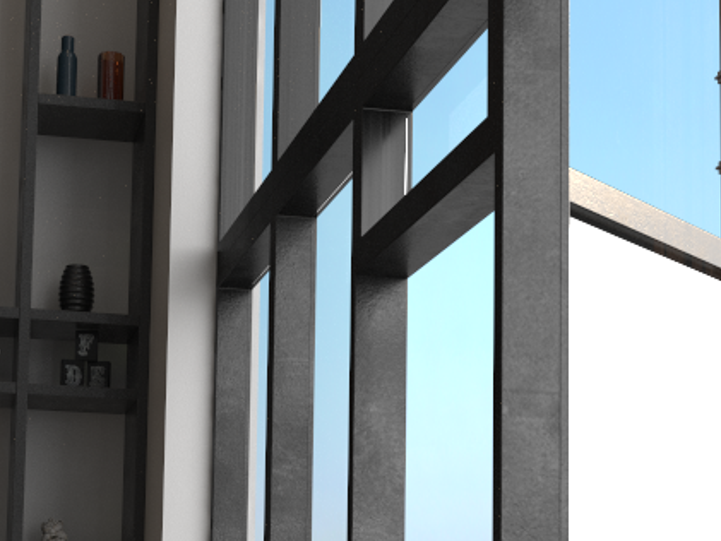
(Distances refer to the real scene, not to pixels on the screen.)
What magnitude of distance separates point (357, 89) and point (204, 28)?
192cm

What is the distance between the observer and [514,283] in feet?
8.70

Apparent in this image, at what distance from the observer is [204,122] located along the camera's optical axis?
5362 mm

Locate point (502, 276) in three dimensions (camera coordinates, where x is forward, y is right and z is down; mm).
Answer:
(2649, 240, 15)

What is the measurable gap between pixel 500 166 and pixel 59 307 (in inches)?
135

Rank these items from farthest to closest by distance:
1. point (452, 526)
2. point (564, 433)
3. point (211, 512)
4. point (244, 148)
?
point (452, 526), point (244, 148), point (211, 512), point (564, 433)

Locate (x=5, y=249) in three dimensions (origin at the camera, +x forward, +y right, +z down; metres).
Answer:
(5.82, -1.38, -0.09)

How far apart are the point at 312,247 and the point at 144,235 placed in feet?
4.66

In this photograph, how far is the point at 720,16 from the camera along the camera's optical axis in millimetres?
2248

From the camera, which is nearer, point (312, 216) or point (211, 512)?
point (312, 216)

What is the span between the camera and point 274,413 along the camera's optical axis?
13.9 feet

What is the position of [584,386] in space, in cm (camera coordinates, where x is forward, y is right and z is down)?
(253, 37, 19)

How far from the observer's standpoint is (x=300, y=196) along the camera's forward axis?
13.9 feet

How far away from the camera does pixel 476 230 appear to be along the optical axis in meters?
26.2

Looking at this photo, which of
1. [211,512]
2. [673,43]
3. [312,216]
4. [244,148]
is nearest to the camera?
[673,43]

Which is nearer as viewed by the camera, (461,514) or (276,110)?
(276,110)

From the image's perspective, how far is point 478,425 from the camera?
25.3 m

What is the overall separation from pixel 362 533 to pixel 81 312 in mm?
2392

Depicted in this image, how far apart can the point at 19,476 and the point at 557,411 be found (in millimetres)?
3121

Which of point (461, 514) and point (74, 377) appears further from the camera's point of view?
point (461, 514)

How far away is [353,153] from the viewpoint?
364 cm

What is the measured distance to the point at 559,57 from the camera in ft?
9.12

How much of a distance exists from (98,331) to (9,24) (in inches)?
52.1
